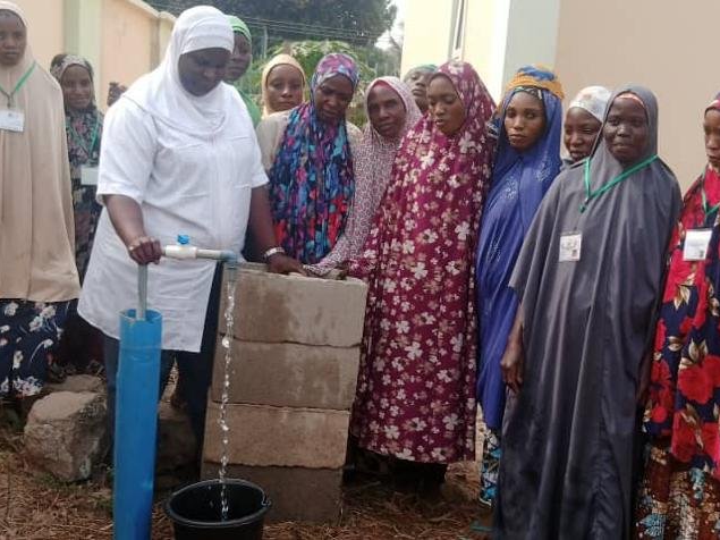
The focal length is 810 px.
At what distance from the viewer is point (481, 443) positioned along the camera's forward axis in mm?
4143

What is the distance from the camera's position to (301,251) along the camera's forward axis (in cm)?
319

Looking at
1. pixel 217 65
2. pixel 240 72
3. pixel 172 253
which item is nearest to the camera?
pixel 172 253

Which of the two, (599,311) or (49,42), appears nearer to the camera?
(599,311)

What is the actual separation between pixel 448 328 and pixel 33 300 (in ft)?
6.19

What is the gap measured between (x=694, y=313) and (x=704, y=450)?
379 mm

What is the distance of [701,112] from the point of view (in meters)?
5.07

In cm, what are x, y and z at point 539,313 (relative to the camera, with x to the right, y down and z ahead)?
(58, 14, 265)

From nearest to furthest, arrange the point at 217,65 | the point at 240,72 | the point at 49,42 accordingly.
the point at 217,65
the point at 240,72
the point at 49,42

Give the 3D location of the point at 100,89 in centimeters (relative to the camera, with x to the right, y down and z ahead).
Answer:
(-285, -199, 888)

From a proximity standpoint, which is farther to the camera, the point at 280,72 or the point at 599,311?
the point at 280,72

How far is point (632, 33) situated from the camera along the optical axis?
4.94 metres

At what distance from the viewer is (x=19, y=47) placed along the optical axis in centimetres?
354

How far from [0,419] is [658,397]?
2862mm

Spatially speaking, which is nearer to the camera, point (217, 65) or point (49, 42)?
point (217, 65)

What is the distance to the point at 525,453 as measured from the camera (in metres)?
2.68

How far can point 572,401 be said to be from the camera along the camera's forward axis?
2536 millimetres

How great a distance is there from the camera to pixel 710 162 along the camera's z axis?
2348 millimetres

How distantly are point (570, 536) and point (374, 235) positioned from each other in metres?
1.28

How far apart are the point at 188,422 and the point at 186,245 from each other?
121cm

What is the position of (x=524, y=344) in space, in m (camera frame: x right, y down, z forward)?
(0.55, 0.25, 2.73)

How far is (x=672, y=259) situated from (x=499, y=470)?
938mm

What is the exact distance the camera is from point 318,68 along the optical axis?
320 cm
